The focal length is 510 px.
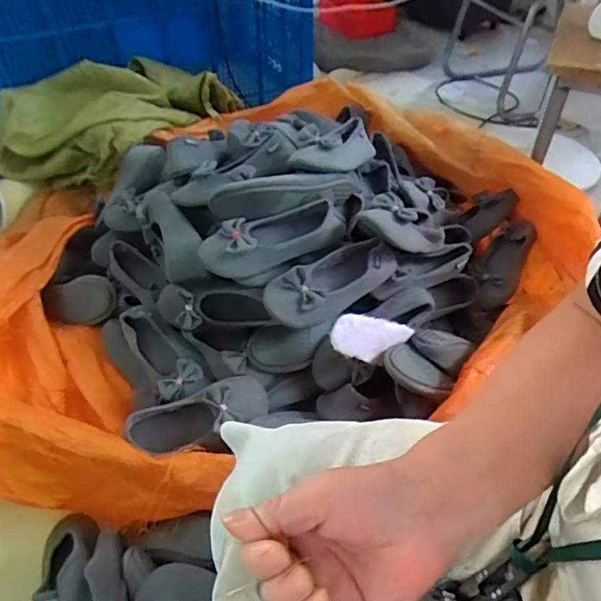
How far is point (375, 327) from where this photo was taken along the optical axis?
797mm

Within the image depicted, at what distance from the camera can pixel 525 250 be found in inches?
40.58

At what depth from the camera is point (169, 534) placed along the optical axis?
716 mm

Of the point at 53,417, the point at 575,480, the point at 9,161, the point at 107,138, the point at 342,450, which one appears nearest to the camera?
the point at 575,480

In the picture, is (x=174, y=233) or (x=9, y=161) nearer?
(x=174, y=233)

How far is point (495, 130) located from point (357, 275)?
4.069 ft

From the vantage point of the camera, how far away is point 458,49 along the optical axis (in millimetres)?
2185

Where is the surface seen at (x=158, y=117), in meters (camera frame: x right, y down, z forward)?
(-0.388, -0.501, 1.409)

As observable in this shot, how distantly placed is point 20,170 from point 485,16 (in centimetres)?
210.0

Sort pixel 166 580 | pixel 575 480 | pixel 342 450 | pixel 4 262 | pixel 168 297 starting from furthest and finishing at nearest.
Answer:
1. pixel 4 262
2. pixel 168 297
3. pixel 166 580
4. pixel 342 450
5. pixel 575 480

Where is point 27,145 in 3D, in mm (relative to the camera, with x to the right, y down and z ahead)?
(-842, -477, 1586)

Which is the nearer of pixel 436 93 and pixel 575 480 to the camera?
pixel 575 480

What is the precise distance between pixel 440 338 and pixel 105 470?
0.551 meters

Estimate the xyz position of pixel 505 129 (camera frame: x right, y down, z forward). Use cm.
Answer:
(71.0, -59.1, 178.0)

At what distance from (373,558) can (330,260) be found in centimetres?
60.5

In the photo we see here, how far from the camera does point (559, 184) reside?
92.8cm

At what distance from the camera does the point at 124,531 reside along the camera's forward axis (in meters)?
0.749

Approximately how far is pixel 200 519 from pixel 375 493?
0.503 m

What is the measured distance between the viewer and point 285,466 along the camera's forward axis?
0.430 meters

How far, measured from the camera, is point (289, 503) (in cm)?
27.3

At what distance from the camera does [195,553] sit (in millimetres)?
682

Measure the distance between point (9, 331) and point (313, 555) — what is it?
0.923m

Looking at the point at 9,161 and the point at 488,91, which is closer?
the point at 9,161
